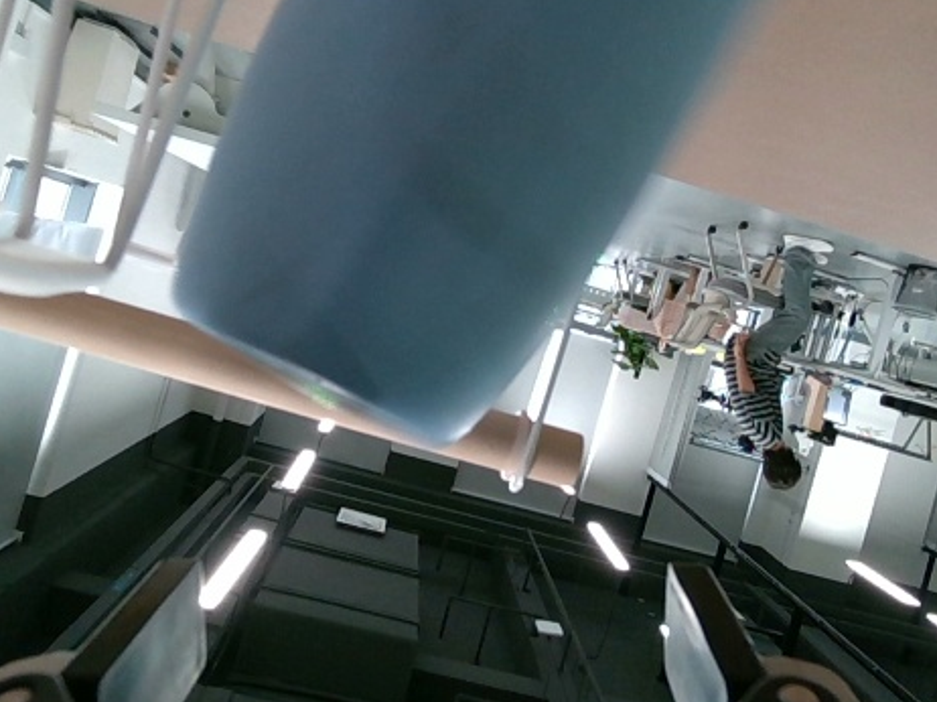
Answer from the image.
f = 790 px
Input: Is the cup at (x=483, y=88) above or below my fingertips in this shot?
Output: Above.
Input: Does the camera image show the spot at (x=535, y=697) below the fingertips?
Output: Yes.
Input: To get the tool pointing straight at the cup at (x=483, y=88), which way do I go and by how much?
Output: 1.0 centimeters to the right, 9.4 centimeters up.
